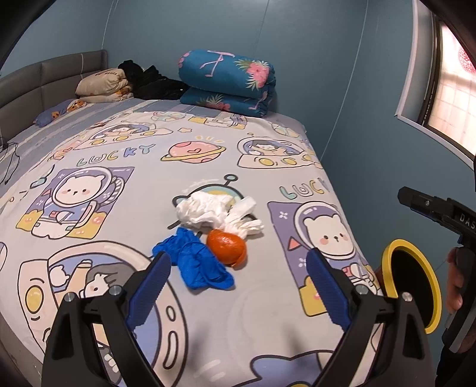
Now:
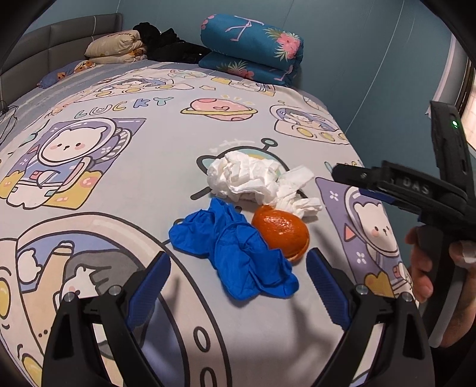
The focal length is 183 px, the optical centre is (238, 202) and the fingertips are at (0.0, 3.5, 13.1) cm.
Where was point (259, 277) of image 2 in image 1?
[206, 275]
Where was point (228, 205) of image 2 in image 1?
[188, 231]
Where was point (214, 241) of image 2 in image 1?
[177, 254]
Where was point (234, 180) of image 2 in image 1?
[194, 214]
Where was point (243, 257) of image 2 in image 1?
[194, 262]
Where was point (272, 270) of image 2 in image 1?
[212, 269]
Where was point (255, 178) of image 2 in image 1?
[207, 211]
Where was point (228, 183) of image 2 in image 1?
[190, 216]
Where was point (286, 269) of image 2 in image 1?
[221, 269]
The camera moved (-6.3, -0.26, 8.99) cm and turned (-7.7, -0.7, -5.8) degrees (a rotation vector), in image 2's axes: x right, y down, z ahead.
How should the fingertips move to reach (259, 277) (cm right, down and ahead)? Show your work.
Same point in image 1: (206, 275)
Lens distortion: too large to triangulate
Depth by eye ≈ 13.9 cm
Right of the camera ≈ 1.7 cm
Down from the camera ≈ 6.1 cm
Offset = (right, down, depth) - fingertips = (1.7, 6.1, 13.9) - (0.0, 3.5, 13.1) = (1.7, 2.6, 0.8) cm
Would closing now pinch that exact spot? no
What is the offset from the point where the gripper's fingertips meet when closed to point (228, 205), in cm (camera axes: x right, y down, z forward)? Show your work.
Same point in image 1: (188, 231)
Lens distortion: small
Without the rotation = (188, 231) rotated by (7.7, 0.7, 5.8) degrees = (189, 201)
Shift in x = 189 - 228 = -39 px
Pixels from centre = 189 - 238 = -49 px
Depth = (focal length · move right - pixels from centre · move ahead) / shift = (183 · (-6.3) - (-49) · 8.99) / (-39) = (-1152.9 - (-440.51)) / (-39) = -712.39 / (-39) = 18.3 cm
Right of the camera = (x - centre x) · depth / focal length = (228 - 238) · 18.3 / 183 = -1.0 cm
Down from the camera = (y - centre y) · depth / focal length = (205 - 202) · 18.3 / 183 = 0.3 cm
Offset = (right, down, depth) - fingertips = (-1.0, 0.3, 18.3) - (0.0, 3.5, 13.1) = (-1.0, -3.2, 5.2) cm
Would closing now pinch that exact spot? no
